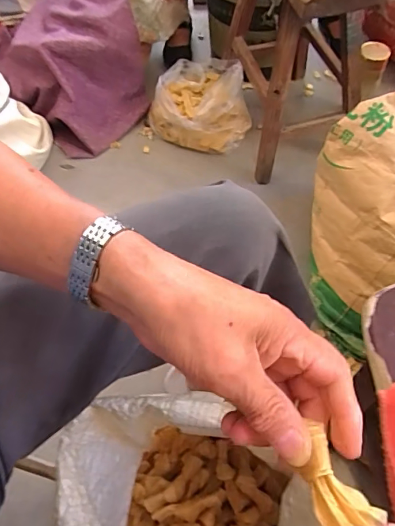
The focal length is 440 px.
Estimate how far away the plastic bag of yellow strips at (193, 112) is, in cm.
112.1
